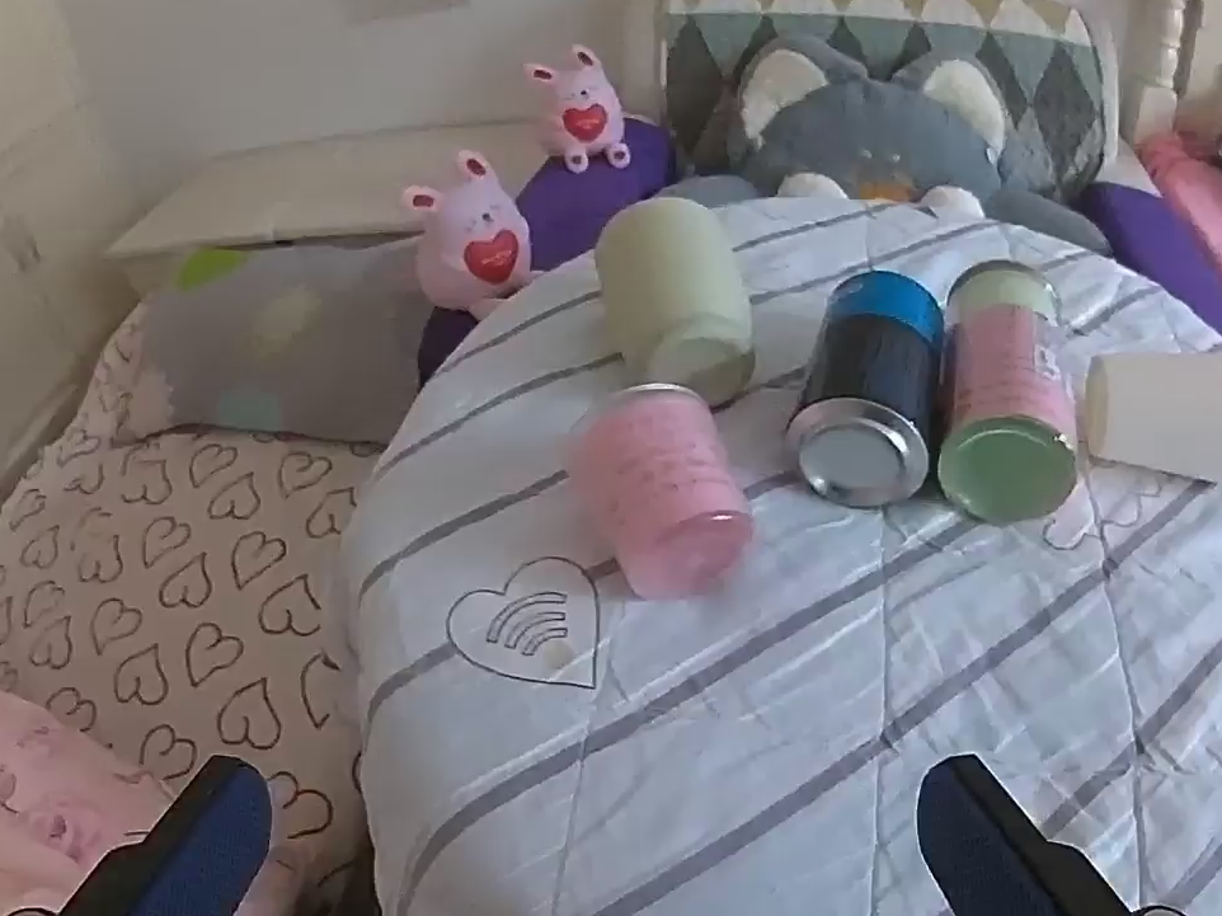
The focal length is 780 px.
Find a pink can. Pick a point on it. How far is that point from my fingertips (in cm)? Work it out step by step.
Where the fingertips would meet: pixel (589, 742), depth ≈ 13.1 cm
Pink can: pixel (664, 489), depth ≈ 29.5 cm
Forward = object depth - fingertip depth = 29.5 - 13.1 = 16.4 cm
Right of the fingertips ≈ 2.8 cm
Down from the fingertips ≈ -5.3 cm
Straight-line distance = √(forward² + right² + down²) = √(16.4² + 2.8² + (-5.3)²) = 17.5 cm
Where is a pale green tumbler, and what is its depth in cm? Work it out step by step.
Location: (675, 299)
Edge pixels: (603, 313), (749, 292)
Apparent span = √((749 - 603)² + (313 - 292)²) = 148 px
Real span ≈ 7.6 cm
Distance from the camera = focal length × real span / apparent span = 780 × 7.6 / 148 = 40.1 cm
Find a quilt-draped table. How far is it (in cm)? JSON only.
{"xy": [861, 718], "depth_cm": 27.4}
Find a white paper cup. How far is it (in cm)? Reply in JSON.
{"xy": [1173, 413], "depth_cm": 29.7}
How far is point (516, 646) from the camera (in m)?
0.313
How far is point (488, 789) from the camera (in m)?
0.276
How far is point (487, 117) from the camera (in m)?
1.357
